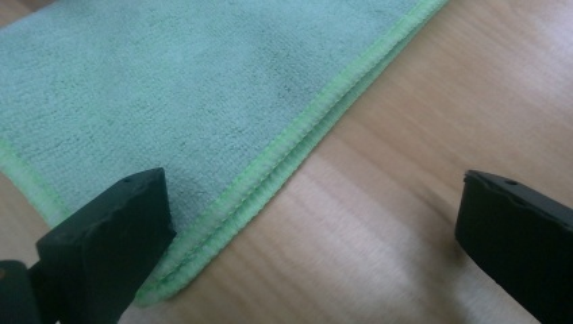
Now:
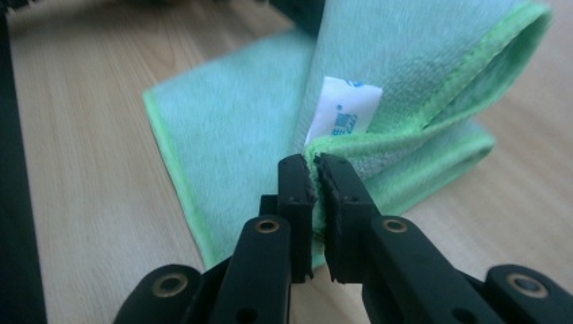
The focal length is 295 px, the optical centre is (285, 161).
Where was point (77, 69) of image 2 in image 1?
out of view
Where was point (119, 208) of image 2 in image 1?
out of view
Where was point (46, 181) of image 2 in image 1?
out of view
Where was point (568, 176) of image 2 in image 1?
[364, 159]
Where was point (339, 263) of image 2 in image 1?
on the gripper
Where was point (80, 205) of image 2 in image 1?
out of view
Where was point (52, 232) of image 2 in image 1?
out of view
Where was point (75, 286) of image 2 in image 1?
out of view
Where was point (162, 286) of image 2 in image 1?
on the gripper
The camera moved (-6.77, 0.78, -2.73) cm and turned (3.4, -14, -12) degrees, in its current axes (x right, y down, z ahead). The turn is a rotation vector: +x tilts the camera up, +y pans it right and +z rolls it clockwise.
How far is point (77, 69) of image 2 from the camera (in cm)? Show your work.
In image 1: out of view, so can't triangulate
Estimated depth ~ 19.9 cm
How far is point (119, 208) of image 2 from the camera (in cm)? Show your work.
In image 1: out of view, so can't triangulate
Estimated depth ~ 14.5 cm
